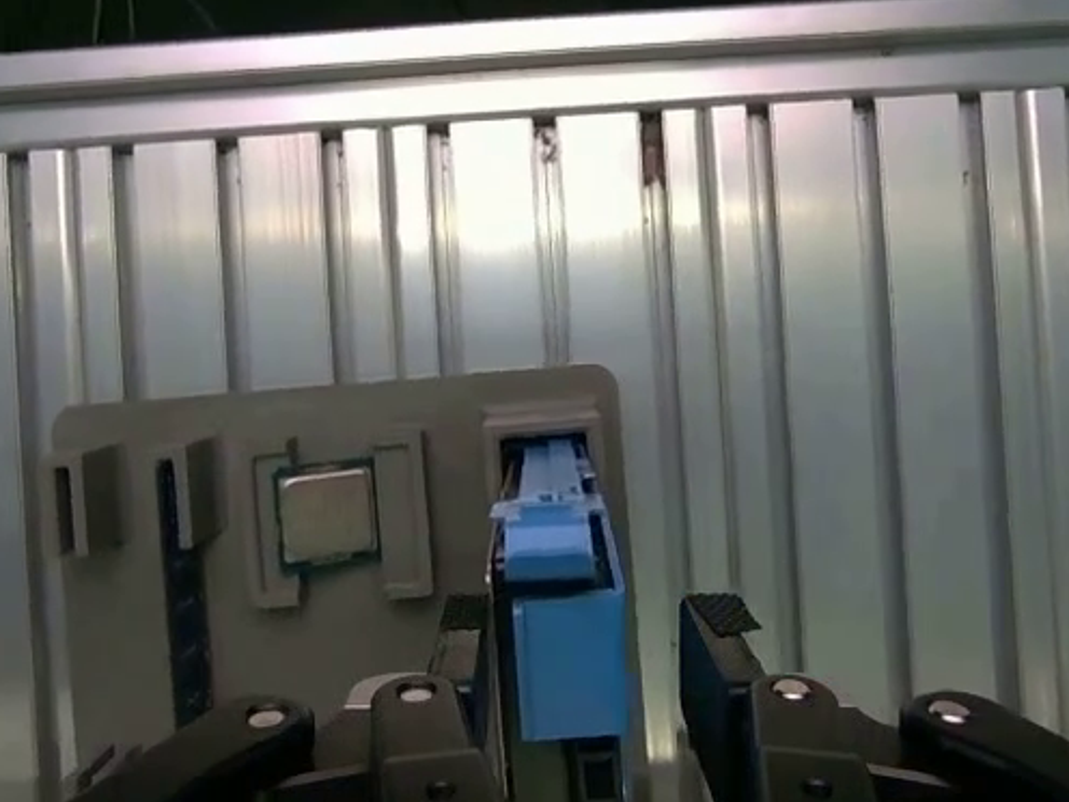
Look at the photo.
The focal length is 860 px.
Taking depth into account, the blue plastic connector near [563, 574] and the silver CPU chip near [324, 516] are 163 mm apart.
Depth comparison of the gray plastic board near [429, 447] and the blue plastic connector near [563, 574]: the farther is the gray plastic board.
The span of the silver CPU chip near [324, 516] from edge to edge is 33 mm.
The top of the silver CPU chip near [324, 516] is 23 mm above the tabletop.
